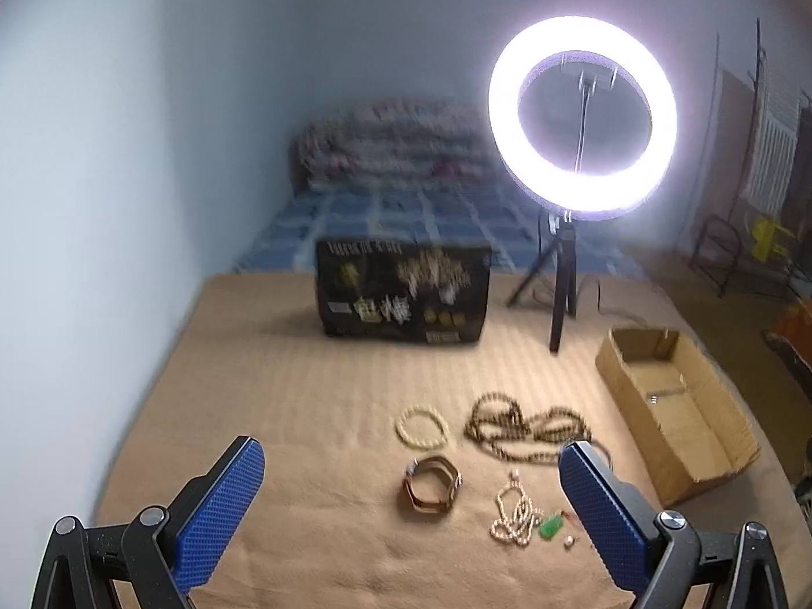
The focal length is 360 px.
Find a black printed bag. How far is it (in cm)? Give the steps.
Pixel: (403, 291)
Opposite edges: (314, 284), (487, 297)
Size in pixels = √((487 - 314)² + (297 - 284)²) = 173 px
True size ≈ 23.4 cm
Depth = focal length × true size / size in pixels = 360 × 23.4 / 173 = 48.7 cm
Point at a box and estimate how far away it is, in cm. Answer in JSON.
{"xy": [677, 409], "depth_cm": 40.0}
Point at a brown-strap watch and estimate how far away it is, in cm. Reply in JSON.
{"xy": [432, 487], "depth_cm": 33.4}
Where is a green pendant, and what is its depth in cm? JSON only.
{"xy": [551, 528], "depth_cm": 29.5}
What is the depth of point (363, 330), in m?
0.502
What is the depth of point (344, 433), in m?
0.383
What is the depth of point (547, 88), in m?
0.332
